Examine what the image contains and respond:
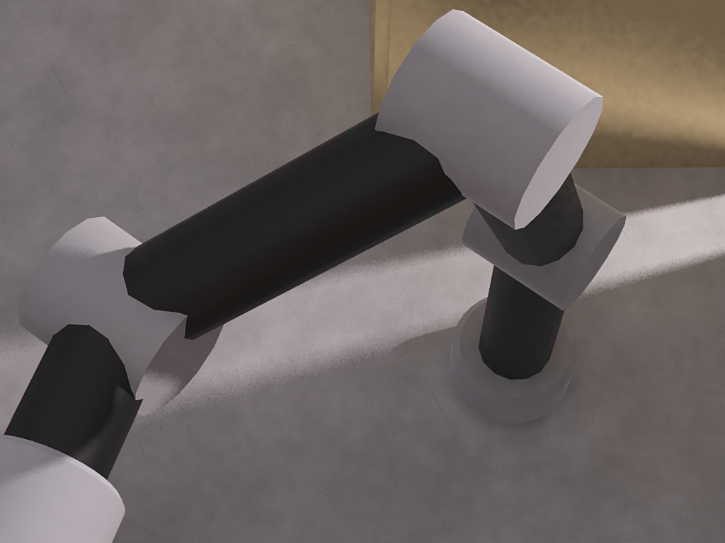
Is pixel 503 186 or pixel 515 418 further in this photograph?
pixel 515 418

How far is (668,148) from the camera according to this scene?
938 millimetres

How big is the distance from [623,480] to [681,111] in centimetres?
22.1

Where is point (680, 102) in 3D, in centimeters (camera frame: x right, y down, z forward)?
(18.7, -9.9, 89.1)

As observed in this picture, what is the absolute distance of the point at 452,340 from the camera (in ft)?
2.866

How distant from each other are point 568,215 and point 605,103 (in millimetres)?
256

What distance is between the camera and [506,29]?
2.696 feet

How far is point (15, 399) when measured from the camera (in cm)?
88.9

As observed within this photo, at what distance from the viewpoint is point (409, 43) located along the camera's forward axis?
0.833 meters

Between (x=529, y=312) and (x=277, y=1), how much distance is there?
0.343 metres

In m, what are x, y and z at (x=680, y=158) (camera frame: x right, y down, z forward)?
(0.199, -0.071, 0.949)

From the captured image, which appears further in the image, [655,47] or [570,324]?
[570,324]

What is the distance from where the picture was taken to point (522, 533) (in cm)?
85.6

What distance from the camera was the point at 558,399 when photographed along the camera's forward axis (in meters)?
0.878

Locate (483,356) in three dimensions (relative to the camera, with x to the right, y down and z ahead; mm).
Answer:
(68, 48, 860)

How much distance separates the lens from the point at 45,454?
0.529 meters

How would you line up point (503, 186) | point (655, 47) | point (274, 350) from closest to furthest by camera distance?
point (503, 186), point (655, 47), point (274, 350)

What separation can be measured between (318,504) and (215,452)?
0.221 feet

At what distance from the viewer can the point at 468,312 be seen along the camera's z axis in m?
0.880

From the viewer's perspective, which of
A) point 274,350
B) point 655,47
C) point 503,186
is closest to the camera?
point 503,186

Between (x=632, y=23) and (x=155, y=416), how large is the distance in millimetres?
351

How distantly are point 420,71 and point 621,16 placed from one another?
0.331 metres

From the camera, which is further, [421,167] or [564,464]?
[564,464]
